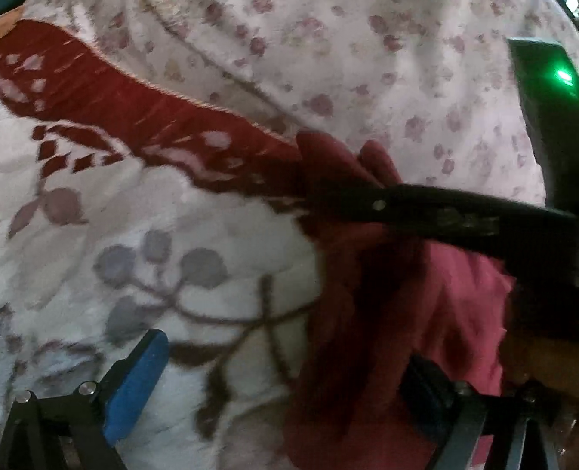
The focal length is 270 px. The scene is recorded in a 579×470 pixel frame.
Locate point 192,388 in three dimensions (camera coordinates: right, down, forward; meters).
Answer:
(-0.044, 0.069, 0.099)

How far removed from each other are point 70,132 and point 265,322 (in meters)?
0.251

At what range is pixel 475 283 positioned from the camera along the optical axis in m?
0.201

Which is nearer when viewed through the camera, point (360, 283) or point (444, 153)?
point (360, 283)

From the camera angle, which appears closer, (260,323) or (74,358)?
(74,358)

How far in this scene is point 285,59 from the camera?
0.239 metres

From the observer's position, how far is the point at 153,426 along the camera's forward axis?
3.20 inches

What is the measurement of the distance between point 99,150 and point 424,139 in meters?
0.341

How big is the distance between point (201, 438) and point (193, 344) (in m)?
0.047

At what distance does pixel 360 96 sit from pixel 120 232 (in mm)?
261

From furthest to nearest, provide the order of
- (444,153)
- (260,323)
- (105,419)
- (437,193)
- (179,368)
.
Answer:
(444,153), (260,323), (179,368), (437,193), (105,419)

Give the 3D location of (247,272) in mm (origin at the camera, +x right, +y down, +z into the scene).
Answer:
(-24, 21, 148)

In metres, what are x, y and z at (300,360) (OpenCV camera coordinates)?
(0.006, 0.064, 0.125)

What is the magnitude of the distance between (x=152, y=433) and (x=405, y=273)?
0.144 metres

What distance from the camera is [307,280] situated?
0.520 feet

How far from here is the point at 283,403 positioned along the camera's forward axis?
108mm

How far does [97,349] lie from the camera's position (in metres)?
0.091

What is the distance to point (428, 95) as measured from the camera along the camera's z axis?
9.79 inches

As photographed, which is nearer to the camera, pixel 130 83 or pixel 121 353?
pixel 121 353

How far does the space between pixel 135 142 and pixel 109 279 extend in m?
0.150

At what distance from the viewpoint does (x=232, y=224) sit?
0.167 metres

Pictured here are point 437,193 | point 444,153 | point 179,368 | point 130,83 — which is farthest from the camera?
point 444,153

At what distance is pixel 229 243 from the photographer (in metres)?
0.157
